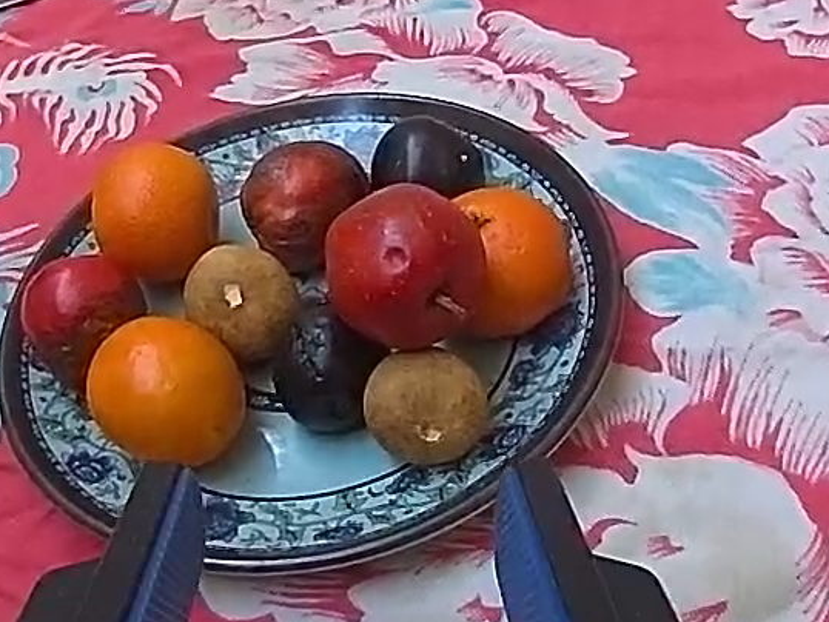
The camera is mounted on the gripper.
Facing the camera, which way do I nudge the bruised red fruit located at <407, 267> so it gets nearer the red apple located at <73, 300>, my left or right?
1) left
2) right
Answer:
2) right
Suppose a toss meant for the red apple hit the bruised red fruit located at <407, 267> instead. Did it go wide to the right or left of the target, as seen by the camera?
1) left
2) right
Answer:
2) right
